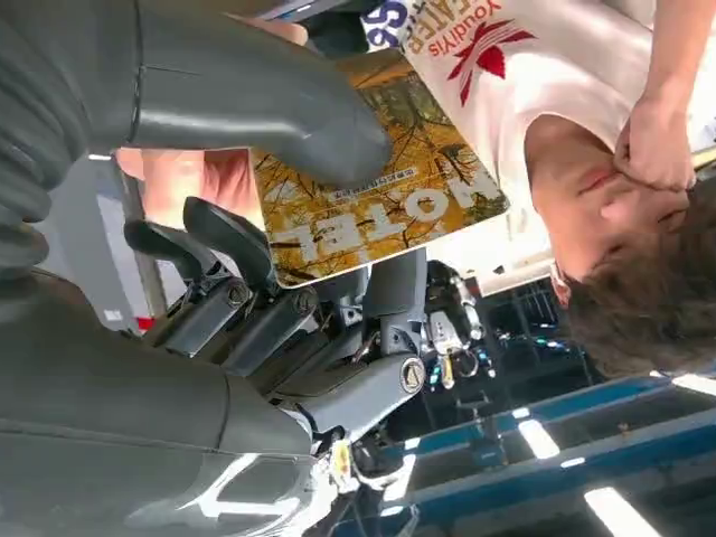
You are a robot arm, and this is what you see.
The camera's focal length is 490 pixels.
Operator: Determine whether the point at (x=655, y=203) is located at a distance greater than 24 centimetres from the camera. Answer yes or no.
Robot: yes
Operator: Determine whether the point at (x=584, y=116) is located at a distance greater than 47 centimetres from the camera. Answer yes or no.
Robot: yes
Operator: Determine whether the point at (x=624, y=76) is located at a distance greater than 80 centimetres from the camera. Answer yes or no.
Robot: no
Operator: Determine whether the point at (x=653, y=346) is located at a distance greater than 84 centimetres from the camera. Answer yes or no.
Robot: no
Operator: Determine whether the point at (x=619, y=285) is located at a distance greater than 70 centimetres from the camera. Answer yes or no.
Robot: no
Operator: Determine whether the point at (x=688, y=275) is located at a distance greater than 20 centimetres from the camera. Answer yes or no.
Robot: yes
